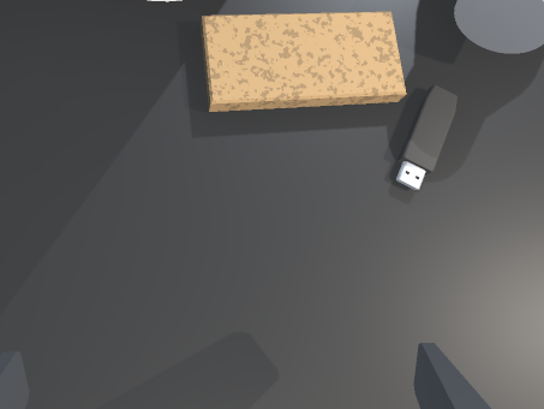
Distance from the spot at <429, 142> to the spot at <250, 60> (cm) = 6
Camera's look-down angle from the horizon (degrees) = 74
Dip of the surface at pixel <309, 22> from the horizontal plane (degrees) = 0
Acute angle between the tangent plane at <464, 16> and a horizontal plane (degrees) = 90
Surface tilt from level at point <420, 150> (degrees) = 0
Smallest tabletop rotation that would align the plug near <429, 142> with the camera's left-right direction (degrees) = 66
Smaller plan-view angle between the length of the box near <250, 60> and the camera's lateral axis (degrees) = 7
